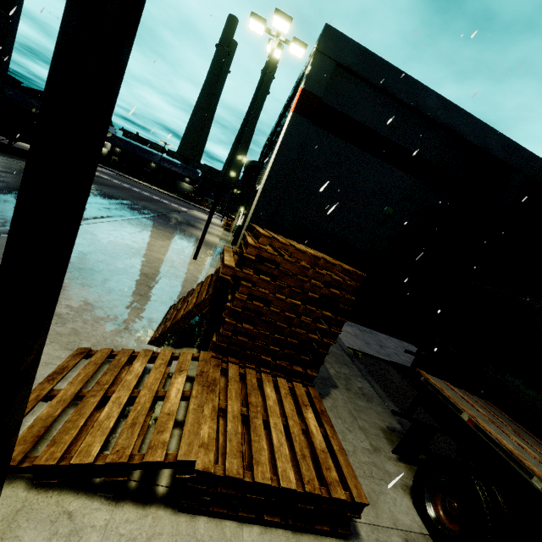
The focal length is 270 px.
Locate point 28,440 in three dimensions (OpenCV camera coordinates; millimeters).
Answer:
(-2226, 1558, 2486)

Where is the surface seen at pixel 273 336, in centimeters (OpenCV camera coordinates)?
(5, 112, 462)

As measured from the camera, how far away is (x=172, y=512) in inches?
103

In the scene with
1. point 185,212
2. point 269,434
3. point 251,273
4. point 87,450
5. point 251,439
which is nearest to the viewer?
point 87,450

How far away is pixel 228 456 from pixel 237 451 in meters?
0.13

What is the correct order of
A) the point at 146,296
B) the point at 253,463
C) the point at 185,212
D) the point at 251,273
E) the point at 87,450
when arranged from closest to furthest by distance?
1. the point at 87,450
2. the point at 253,463
3. the point at 251,273
4. the point at 146,296
5. the point at 185,212

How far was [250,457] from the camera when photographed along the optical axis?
312 cm

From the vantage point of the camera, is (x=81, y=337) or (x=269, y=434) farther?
(x=81, y=337)

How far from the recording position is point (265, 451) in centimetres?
304

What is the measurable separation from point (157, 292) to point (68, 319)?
2.64 m

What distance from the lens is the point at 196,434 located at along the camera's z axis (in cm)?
276

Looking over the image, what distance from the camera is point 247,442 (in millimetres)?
3311

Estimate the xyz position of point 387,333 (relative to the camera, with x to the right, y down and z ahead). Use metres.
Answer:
(6.29, 3.36, 14.63)

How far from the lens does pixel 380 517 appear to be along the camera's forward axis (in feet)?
11.4

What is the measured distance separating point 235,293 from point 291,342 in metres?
1.30

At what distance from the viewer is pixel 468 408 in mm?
4391

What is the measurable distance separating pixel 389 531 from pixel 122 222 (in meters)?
14.9

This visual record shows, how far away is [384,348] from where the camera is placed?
461 inches

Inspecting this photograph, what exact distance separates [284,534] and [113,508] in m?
1.72

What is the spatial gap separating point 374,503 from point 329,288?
3010 mm

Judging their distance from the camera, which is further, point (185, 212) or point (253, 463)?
point (185, 212)

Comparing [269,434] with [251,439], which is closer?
[251,439]

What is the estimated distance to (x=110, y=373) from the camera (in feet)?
11.6
